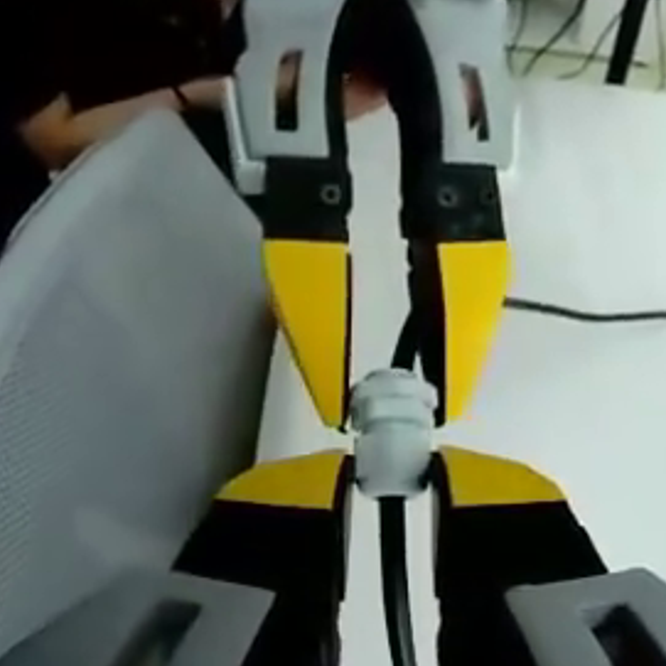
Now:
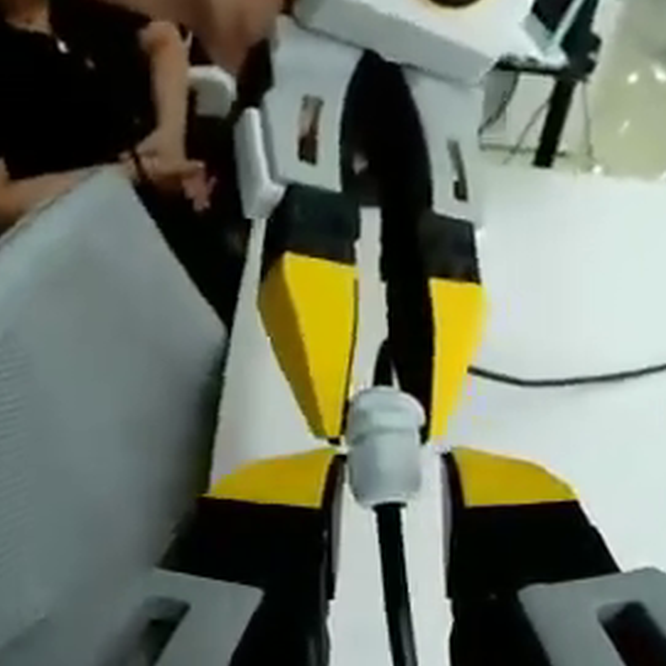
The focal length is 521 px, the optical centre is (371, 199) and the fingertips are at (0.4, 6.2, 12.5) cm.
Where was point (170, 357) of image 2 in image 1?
[229, 288]
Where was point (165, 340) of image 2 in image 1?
[224, 271]
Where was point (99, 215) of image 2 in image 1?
[146, 153]
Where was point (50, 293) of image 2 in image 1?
[99, 241]
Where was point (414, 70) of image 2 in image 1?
out of view
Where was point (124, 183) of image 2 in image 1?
[173, 115]
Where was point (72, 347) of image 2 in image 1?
[126, 290]
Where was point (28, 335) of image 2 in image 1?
[79, 286]
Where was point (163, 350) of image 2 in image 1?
[222, 281]
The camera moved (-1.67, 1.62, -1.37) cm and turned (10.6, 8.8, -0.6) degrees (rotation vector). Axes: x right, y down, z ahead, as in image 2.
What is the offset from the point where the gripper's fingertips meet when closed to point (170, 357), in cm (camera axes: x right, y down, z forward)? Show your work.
Match in image 1: (229, 288)
Lens distortion: too large to triangulate
Depth: about 34.0 cm
Right of the camera: about -14.3 cm
Down from the camera: about 11.2 cm
From the fingertips = (right, down, depth) - fingertips = (-14.3, 11.2, 34.0) - (0.4, 6.2, 12.5) = (-14.7, 5.0, 21.5) cm
Between the fingers? no
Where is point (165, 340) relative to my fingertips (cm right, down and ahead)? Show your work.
Match in image 1: (224, 271)
Lens distortion: too large to triangulate
Depth: about 34.0 cm
Right of the camera: about -14.6 cm
Down from the camera: about 10.0 cm
From the fingertips = (right, down, depth) - fingertips = (-14.6, 10.0, 34.0) - (0.4, 6.2, 12.5) = (-15.0, 3.8, 21.5) cm
Between the fingers? no
